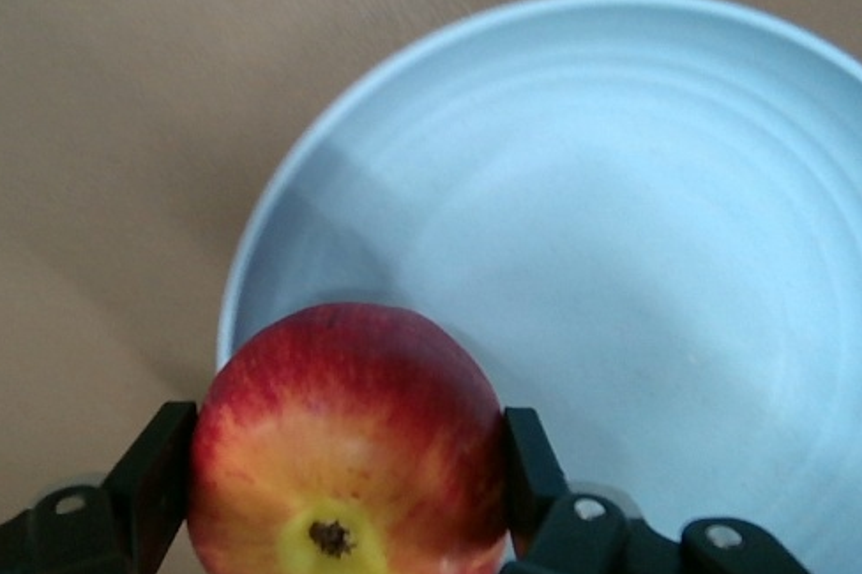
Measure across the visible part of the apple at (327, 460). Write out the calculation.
True size ≈ 6.1 cm
Endpoints: (191, 460), (504, 460)
Size in pixels = 504 - 191 = 313 px
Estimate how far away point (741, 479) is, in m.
0.19
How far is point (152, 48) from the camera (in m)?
0.19
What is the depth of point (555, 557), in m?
0.10
